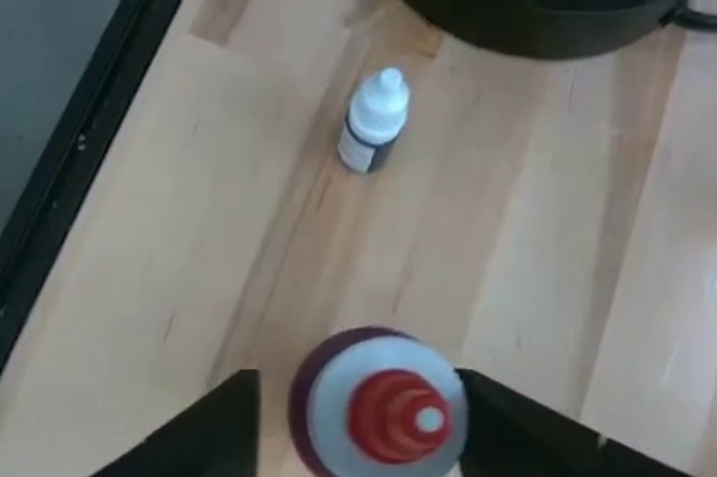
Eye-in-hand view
Would a 1.1 inches slot accommodate the cap seen at 397,416 widthwise?
Yes

Give me the depth of the cap seen at 397,416.
The distance from the camera to the cap seen at 397,416 is 3 inches.

Can you measure the tiny bottle seen at 375,120 to the cap seen at 397,416?
From the tiny bottle seen at 375,120 to the cap seen at 397,416 it is 4 inches.

